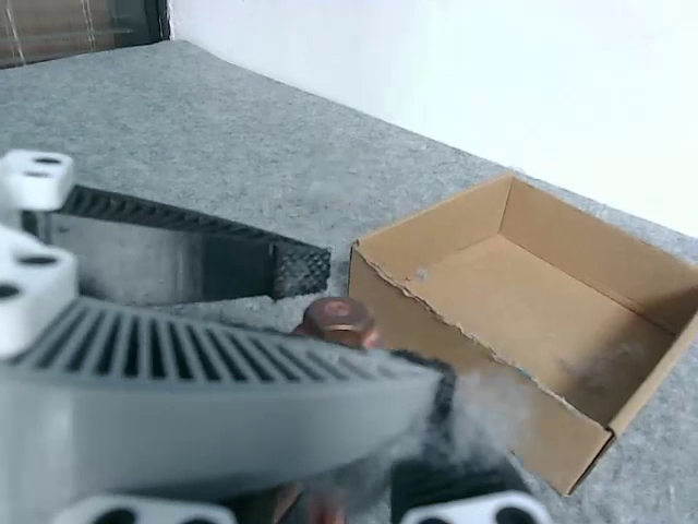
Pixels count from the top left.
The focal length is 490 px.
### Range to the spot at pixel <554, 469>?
22.0 cm

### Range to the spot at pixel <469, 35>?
48.3 cm

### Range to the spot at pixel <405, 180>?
45.3 cm

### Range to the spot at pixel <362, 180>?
44.2 cm

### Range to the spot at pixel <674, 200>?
44.1 cm

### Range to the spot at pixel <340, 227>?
37.7 cm

